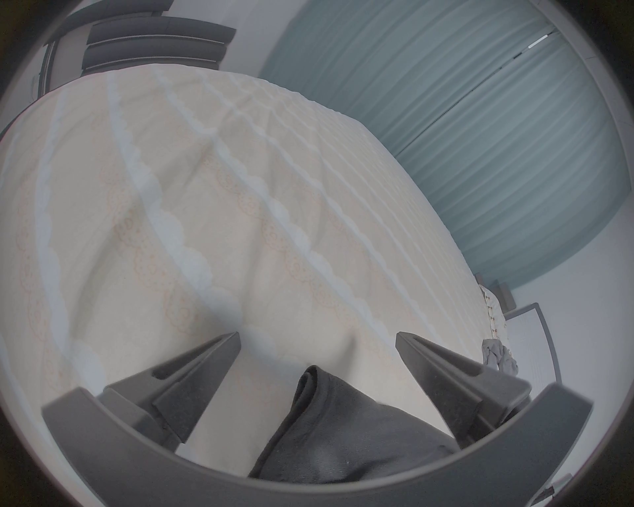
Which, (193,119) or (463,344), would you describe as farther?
(463,344)

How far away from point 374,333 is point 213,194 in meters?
0.177

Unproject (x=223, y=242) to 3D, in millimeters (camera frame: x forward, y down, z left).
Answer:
(101, -7, 59)

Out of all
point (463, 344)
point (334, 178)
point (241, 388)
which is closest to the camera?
point (241, 388)

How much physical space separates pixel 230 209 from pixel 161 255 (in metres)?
0.056

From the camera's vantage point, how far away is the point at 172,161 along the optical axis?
98 millimetres

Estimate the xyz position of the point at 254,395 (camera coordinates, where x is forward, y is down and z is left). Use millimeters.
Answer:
(72, 76, 33)

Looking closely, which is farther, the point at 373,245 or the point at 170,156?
the point at 373,245

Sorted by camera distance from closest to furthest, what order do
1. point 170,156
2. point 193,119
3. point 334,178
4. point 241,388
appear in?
1. point 241,388
2. point 170,156
3. point 193,119
4. point 334,178

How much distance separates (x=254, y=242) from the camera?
0.375 feet

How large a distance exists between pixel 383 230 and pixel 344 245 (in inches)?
4.28

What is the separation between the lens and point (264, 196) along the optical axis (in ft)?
0.453

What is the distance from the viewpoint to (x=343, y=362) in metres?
0.113

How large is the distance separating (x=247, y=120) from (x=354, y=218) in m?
0.196

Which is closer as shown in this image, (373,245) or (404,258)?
(373,245)

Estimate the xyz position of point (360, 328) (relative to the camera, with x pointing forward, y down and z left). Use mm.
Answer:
(138, 65, -38)

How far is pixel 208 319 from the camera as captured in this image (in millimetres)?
78

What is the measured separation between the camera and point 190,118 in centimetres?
13.0

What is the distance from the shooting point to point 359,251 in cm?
18.6

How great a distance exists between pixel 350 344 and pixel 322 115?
58.0cm

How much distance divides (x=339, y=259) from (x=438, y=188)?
1354 millimetres

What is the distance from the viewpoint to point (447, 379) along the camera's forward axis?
0.046 metres

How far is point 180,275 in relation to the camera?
0.078 metres
